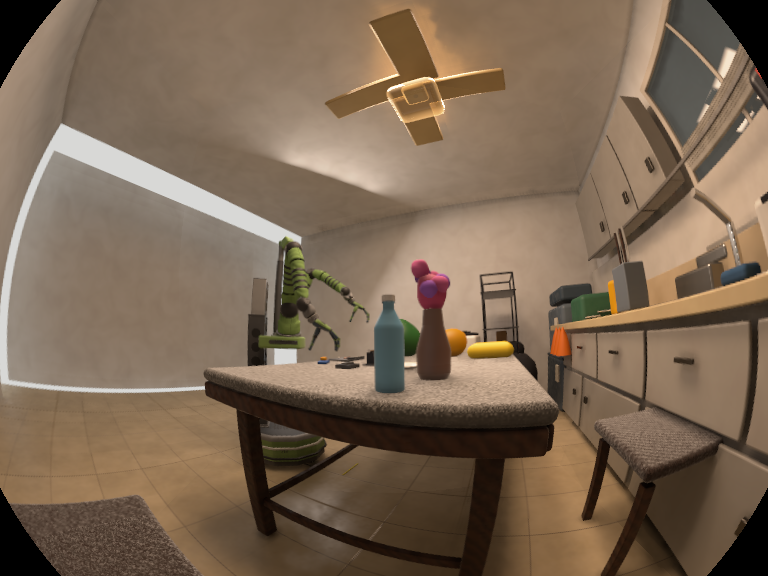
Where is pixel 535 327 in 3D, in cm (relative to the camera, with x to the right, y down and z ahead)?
(205.7, 53.6, 310.7)

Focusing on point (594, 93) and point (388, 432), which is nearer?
point (388, 432)

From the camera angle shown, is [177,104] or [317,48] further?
[177,104]

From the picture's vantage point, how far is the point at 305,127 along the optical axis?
2.210 metres

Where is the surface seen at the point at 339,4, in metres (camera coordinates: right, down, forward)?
(-0.294, -1.873, 0.965)

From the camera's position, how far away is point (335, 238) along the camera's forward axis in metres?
4.720

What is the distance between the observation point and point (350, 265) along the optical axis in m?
4.475

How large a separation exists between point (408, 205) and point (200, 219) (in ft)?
11.712

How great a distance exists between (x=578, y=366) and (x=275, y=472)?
2.397 meters

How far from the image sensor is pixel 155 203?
2.793 m

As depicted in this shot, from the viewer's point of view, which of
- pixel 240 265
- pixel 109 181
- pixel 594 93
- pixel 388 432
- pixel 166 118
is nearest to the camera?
pixel 388 432

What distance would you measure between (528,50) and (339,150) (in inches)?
86.00

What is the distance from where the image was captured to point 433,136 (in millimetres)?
2087

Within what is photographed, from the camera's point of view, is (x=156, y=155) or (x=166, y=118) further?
(x=156, y=155)

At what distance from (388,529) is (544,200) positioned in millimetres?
4214

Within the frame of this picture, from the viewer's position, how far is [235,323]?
4225 mm

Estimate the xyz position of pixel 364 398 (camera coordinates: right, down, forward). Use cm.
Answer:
(-4.2, 24.0, 53.0)

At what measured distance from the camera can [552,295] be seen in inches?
105.87

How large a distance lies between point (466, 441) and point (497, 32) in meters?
2.356

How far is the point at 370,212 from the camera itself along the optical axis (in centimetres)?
417.7

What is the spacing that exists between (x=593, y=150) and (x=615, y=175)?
3.627 feet

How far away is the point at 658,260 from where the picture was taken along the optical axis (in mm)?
1265

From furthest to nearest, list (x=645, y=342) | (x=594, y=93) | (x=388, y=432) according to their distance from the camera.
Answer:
(x=594, y=93)
(x=645, y=342)
(x=388, y=432)
